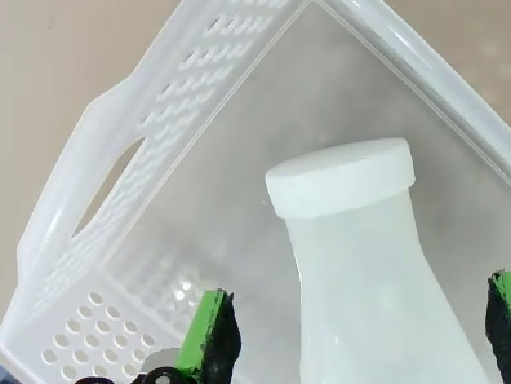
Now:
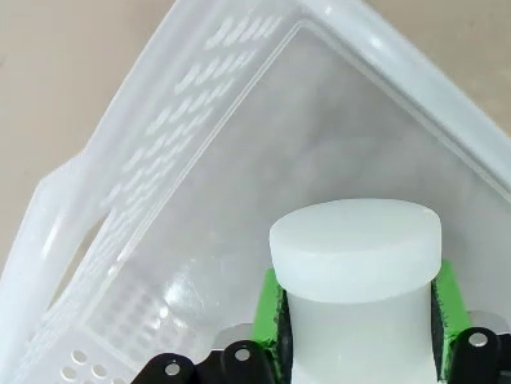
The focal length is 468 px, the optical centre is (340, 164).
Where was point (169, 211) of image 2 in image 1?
[189, 160]
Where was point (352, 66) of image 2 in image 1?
[353, 37]
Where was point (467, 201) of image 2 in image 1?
[452, 161]
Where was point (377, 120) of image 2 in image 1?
[373, 85]
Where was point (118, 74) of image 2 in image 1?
[152, 38]
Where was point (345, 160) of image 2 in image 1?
[344, 119]
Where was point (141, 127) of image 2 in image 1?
[177, 60]
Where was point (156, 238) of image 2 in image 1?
[176, 185]
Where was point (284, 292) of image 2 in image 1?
[284, 222]
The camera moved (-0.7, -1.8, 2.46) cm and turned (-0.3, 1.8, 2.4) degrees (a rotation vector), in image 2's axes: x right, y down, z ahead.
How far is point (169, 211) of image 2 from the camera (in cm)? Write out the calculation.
Same point in image 1: (189, 160)
Lens distortion: too large to triangulate
Depth ~ 17.1 cm
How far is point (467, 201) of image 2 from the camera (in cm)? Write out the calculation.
Same point in image 1: (452, 161)
Lens distortion: small
Without the rotation = (452, 161) rotated by (0.3, -1.8, -2.4) degrees = (436, 154)
Disparity in y = 154 - 201 = -47 px
Pixels from centre = 154 - 164 = -10 px
Depth = (focal length * move down - pixels from centre * move ahead) / disparity = (468 * (-1.8) - (-10) * 2.46) / (-47) = (-842.4 - (-24.6)) / (-47) = -817.8 / (-47) = 17.4 cm
